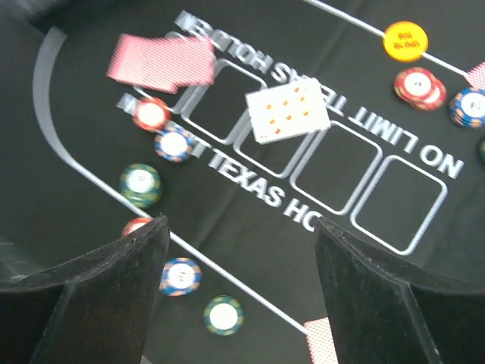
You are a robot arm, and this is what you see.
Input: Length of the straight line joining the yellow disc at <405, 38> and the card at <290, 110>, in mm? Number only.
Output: 162
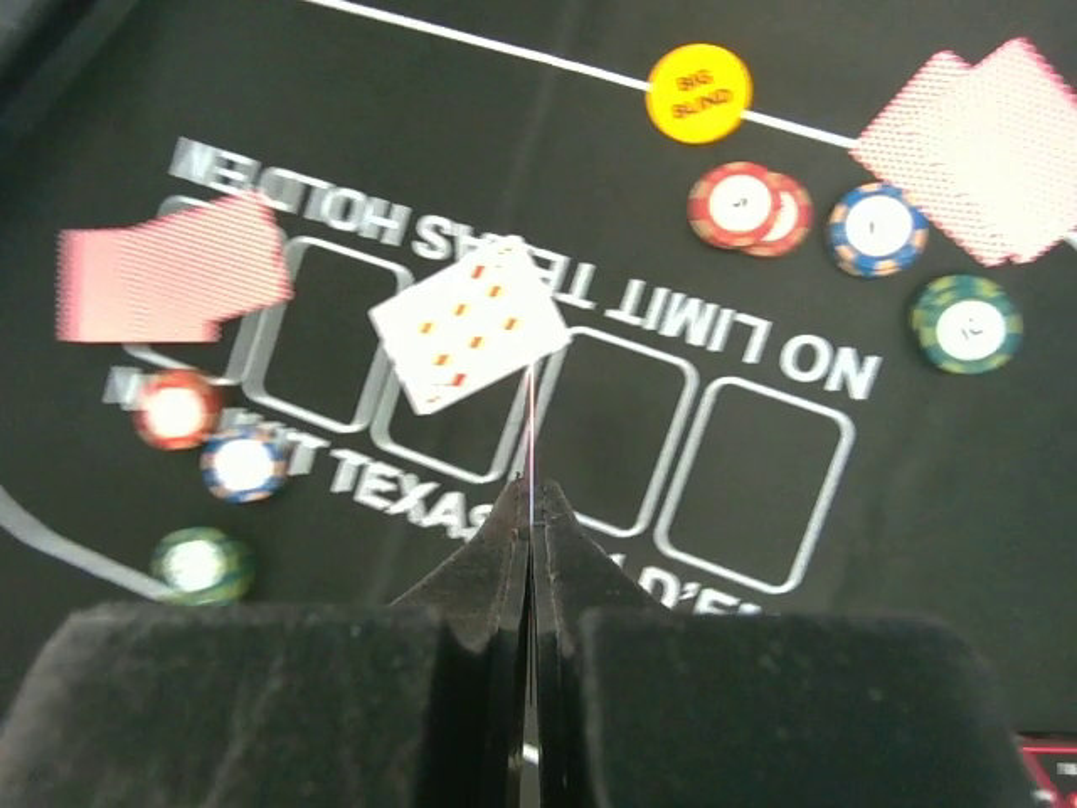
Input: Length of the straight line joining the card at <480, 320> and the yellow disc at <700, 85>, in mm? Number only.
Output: 162
